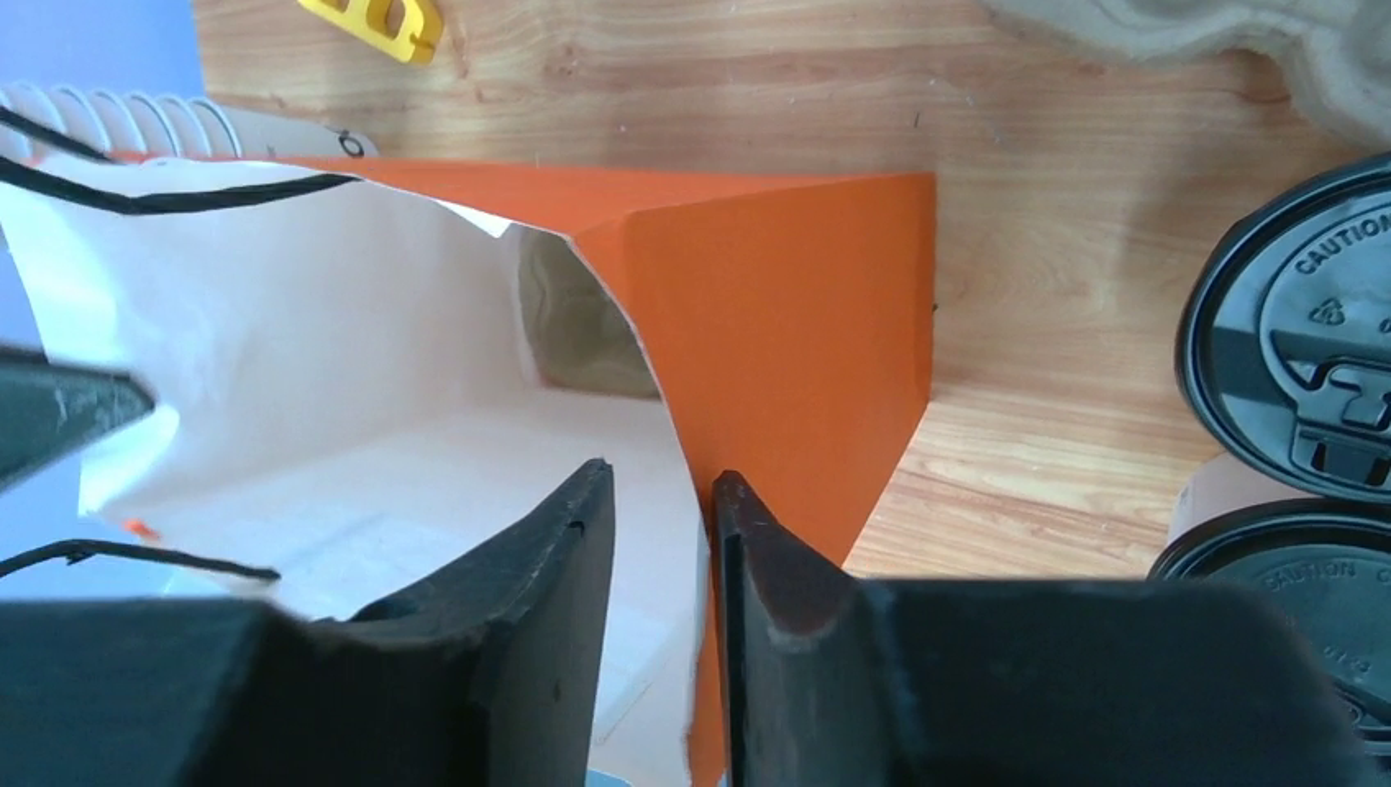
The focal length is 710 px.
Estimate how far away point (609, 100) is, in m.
0.407
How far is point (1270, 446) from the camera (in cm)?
18.7
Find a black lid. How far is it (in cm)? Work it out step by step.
Location: (1281, 359)
Opposite edges: (1283, 195), (1283, 481)
Span in the image = 481 - 195 = 286 px
Physical span ≈ 7.6 cm
Depth = focal length · physical span / span in the image = 710 · 7.6 / 286 = 18.9 cm
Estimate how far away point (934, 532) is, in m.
0.366
